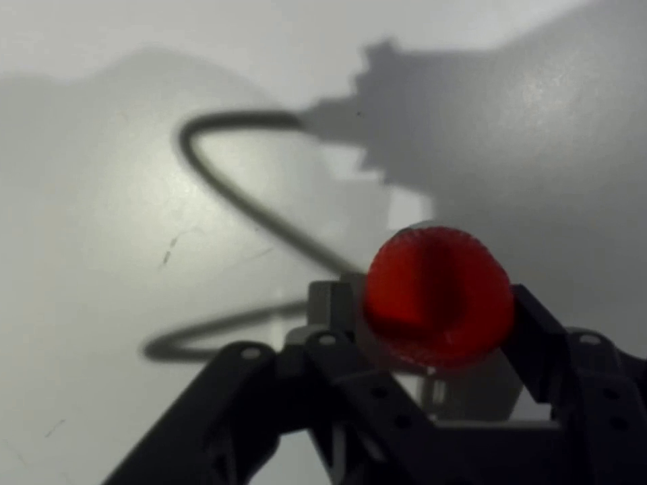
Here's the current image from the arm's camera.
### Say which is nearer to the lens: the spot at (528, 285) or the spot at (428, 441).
the spot at (428, 441)

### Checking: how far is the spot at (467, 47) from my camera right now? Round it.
16 centimeters

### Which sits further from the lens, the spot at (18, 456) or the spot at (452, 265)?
the spot at (18, 456)

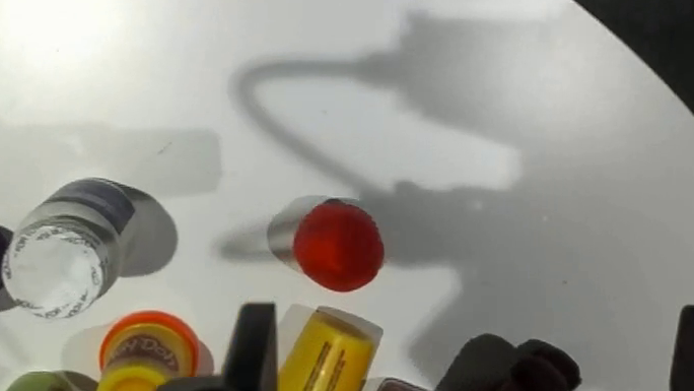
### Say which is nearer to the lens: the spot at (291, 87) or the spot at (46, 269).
the spot at (46, 269)

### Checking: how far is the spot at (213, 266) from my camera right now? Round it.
39 centimeters

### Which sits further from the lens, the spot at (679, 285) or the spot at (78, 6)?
the spot at (679, 285)

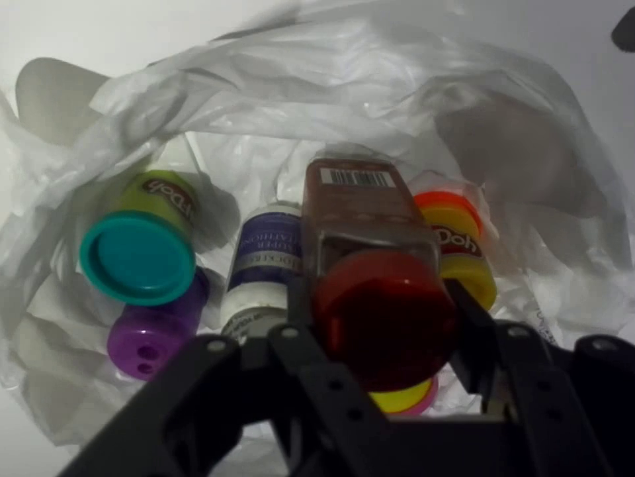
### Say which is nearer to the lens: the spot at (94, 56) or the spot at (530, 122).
the spot at (530, 122)

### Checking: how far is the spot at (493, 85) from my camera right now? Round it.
17 centimeters

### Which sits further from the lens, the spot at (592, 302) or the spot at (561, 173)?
the spot at (592, 302)

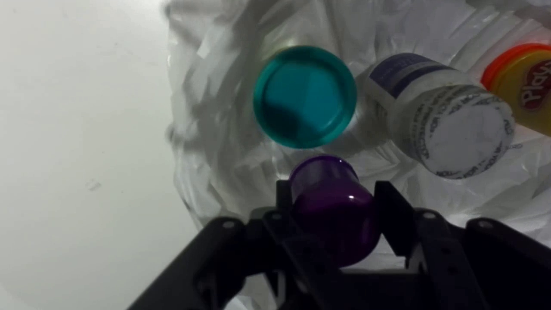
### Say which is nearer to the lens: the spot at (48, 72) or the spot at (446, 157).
the spot at (446, 157)

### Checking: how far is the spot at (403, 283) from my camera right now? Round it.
9 centimeters

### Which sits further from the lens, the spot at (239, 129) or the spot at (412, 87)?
the spot at (239, 129)

